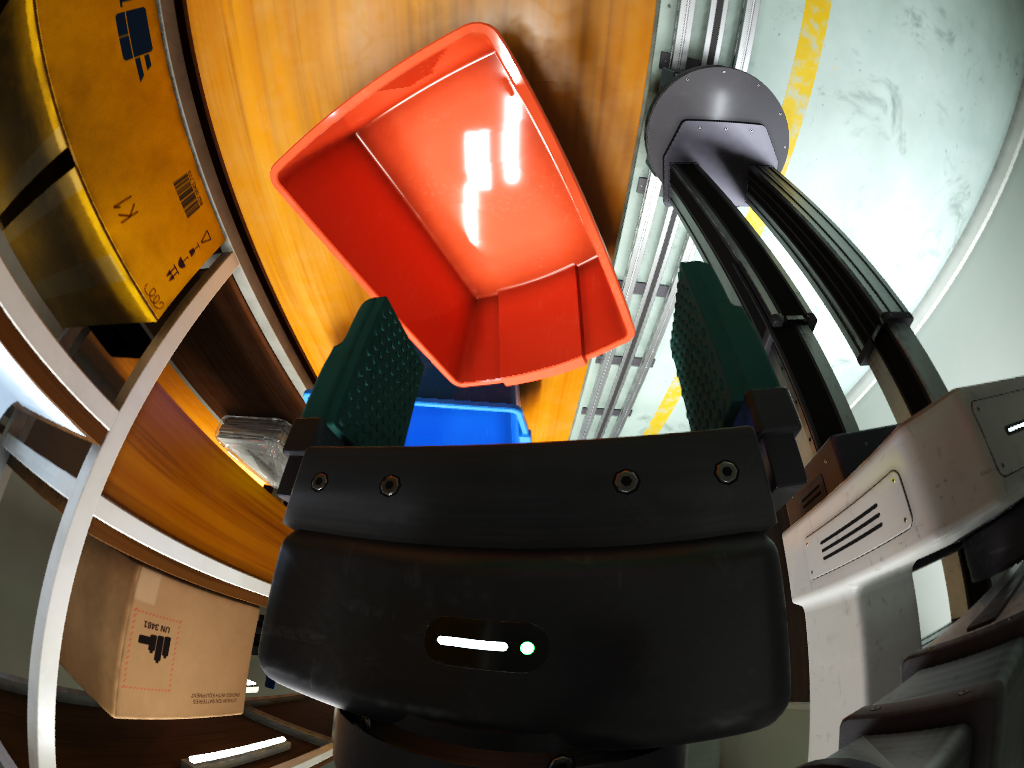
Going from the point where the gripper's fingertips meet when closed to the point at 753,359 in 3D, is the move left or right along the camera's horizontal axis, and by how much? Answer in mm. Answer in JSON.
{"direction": "right", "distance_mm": 48}

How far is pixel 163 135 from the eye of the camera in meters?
0.240

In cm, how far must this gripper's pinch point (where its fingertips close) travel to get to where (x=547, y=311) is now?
32.4

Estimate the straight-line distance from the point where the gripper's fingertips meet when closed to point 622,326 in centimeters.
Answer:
26.9

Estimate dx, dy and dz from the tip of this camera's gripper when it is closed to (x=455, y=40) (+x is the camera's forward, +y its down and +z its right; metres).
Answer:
(0.041, -0.190, -0.043)

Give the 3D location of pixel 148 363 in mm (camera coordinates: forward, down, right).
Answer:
(293, -23, -402)

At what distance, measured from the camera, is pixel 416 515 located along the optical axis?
0.212ft

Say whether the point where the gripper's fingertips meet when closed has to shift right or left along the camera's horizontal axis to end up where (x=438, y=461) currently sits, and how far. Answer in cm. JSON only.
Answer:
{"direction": "left", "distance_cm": 2.2}

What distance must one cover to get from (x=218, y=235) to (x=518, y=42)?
43.3 centimetres

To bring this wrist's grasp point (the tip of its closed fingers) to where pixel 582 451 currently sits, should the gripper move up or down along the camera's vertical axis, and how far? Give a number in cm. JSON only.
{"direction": "down", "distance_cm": 3.4}

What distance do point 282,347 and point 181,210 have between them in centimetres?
30.8

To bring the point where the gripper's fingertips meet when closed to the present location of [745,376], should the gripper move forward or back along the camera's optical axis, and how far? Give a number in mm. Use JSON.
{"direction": "back", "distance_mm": 54}

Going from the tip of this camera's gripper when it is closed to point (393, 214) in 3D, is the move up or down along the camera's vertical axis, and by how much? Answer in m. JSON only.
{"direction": "up", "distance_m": 0.162}

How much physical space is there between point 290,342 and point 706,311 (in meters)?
0.686

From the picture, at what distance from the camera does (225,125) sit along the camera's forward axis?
0.978 feet

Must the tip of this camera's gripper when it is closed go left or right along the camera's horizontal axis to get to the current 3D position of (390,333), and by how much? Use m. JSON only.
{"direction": "left", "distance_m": 0.049}

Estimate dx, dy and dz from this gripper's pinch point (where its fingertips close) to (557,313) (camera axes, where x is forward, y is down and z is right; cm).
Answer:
(30.6, -5.8, 4.4)

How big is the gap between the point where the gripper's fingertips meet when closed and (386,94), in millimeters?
249

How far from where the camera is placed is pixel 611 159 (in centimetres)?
34.7

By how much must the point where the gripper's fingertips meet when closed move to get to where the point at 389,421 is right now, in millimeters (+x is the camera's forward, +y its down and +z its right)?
(-8, 34, -48)
